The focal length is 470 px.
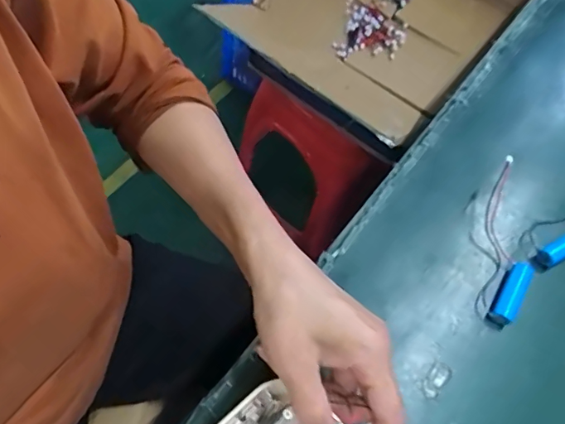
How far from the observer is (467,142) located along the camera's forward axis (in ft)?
1.487

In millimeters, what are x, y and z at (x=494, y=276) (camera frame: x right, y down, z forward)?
(166, 52, 394)

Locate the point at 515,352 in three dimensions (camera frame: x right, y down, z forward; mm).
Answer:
(167, 103, 361)

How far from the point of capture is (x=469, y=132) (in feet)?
1.515

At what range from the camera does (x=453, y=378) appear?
34.5 cm

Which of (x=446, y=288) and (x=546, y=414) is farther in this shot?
(x=446, y=288)

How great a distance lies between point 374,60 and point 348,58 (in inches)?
1.48

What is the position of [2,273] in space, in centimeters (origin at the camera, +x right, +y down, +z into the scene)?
(-15.1, 3.3, 23.7)

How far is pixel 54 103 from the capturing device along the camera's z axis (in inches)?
10.84

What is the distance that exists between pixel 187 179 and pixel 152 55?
95mm

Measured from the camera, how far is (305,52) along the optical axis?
28.27 inches

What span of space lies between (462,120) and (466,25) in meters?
0.353

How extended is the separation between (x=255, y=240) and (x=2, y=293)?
14.6 cm

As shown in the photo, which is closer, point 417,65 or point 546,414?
point 546,414

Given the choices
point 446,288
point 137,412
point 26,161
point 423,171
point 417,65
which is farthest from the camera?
point 417,65

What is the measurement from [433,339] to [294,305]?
148mm

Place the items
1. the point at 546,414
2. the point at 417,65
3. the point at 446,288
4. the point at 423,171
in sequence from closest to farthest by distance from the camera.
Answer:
the point at 546,414 < the point at 446,288 < the point at 423,171 < the point at 417,65

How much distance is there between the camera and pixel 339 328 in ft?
0.849

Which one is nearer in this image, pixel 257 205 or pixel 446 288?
pixel 257 205

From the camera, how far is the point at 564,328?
1.221ft

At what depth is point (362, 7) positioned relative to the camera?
0.743m

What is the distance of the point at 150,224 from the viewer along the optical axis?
60.3 cm

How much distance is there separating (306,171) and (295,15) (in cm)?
27.5
